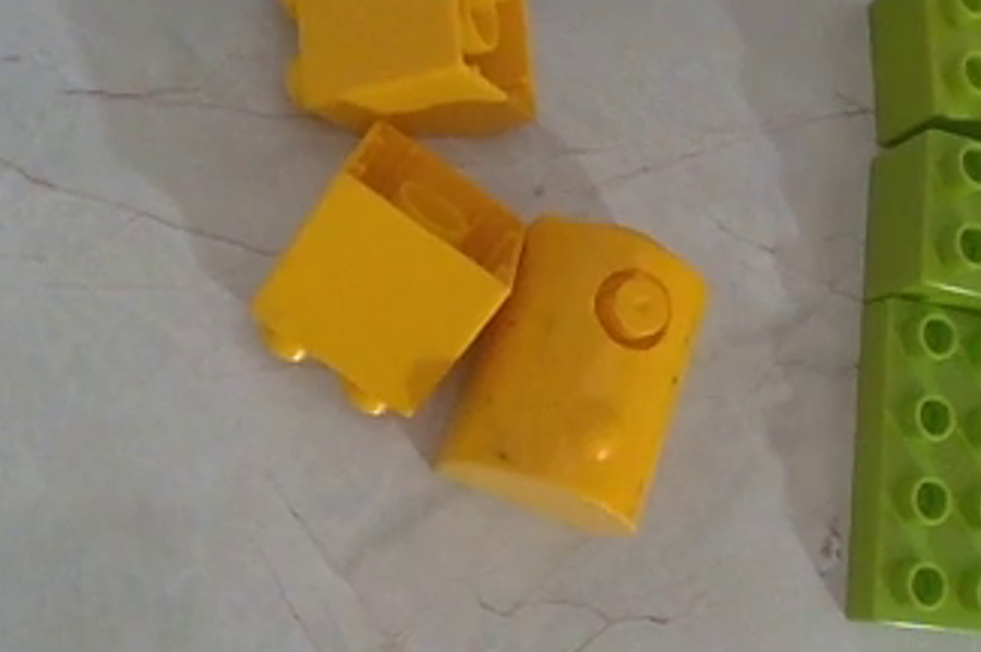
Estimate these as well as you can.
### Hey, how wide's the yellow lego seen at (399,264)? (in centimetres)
~3.1 cm

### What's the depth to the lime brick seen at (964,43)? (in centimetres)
~23.5 cm

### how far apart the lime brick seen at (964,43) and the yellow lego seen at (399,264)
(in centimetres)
~13.0 cm

